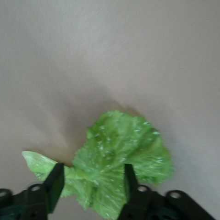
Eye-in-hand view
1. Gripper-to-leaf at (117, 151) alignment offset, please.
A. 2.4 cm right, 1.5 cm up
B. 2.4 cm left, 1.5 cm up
A
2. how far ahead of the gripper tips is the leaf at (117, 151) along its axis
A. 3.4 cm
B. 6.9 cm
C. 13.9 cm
A
